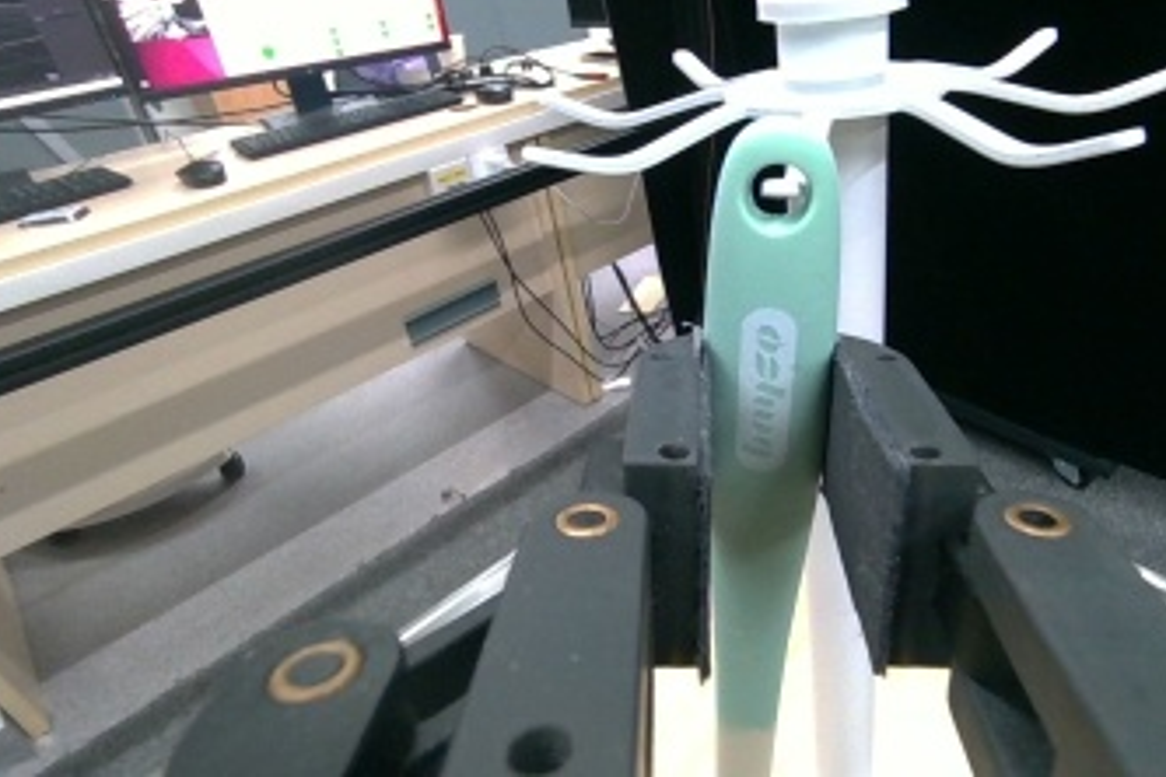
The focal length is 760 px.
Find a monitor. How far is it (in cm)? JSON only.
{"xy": [232, 12], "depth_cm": 139.7}
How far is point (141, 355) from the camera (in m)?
1.19
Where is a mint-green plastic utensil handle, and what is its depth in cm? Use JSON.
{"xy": [775, 250], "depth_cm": 9.5}
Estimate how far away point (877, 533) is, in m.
0.09
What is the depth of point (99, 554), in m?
1.61
